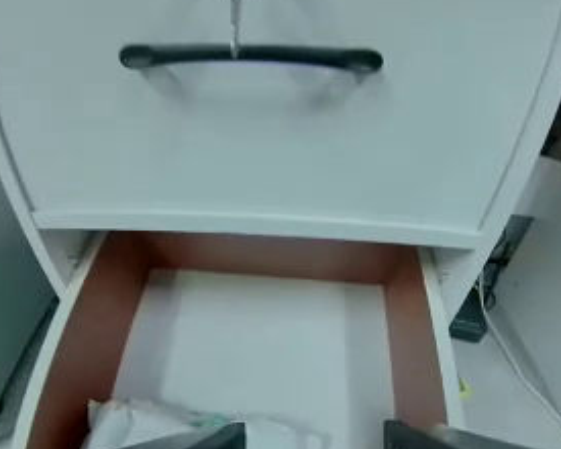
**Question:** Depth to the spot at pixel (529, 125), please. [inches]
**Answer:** Roughly 5.7 inches from the viewpoint.

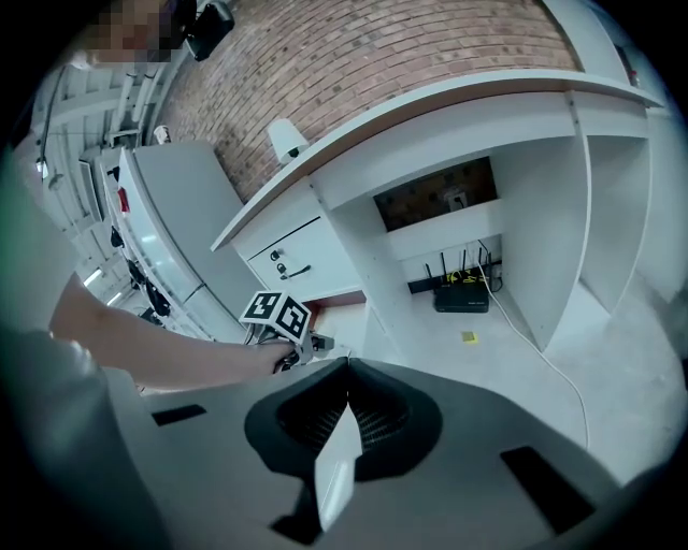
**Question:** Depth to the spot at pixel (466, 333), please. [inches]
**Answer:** Roughly 23.7 inches from the viewpoint.

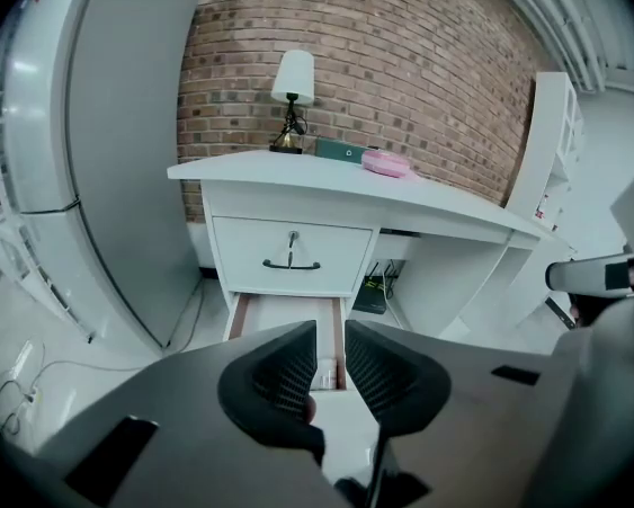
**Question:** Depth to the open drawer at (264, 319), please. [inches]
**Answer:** Roughly 21.3 inches from the viewpoint.

